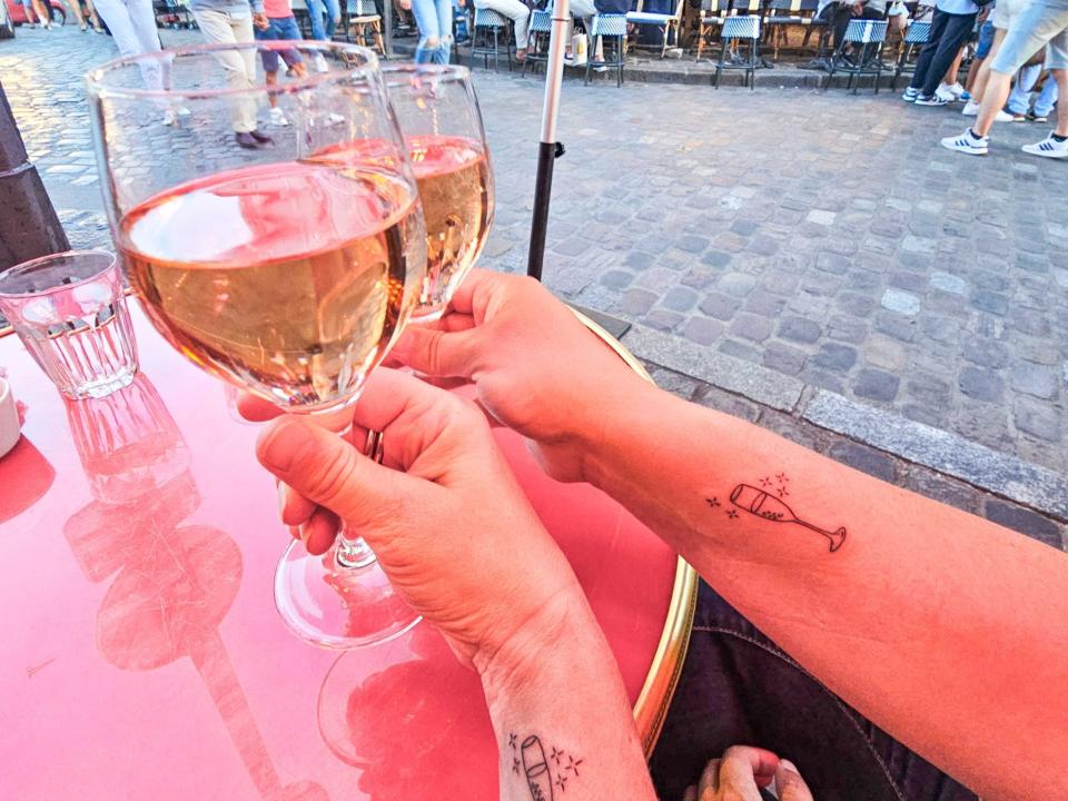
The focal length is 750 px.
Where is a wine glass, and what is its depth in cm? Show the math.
Location: (273, 255)
Opposite edges: (215, 46), (375, 642)
Span in pixels = sqrt((375 - 215)^2 + (642 - 46)^2) = 617 px
Physical span ≈ 16.2 cm
Distance from the camera = focal length * physical span / span in pixels = 750 * 16.2 / 617 = 19.7 cm
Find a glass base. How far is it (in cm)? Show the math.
Location: (338, 601)
Opposite edges: (275, 576), (411, 628)
Span in pixels = sqrt((411 - 275)^2 + (628 - 576)^2) = 146 px
Physical span ≈ 5.3 cm
Distance from the camera = focal length * physical span / span in pixels = 750 * 5.3 / 146 = 27.2 cm
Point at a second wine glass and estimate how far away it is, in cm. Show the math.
Location: (444, 172)
Opposite edges: (433, 66), (444, 310)
Span in pixels = sqrt((444 - 433)^2 + (310 - 66)^2) = 244 px
Physical span ≈ 8.9 cm
Distance from the camera = focal length * physical span / span in pixels = 750 * 8.9 / 244 = 27.4 cm
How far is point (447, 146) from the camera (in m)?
0.272
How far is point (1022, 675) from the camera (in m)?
0.241
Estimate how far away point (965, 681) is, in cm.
24.6
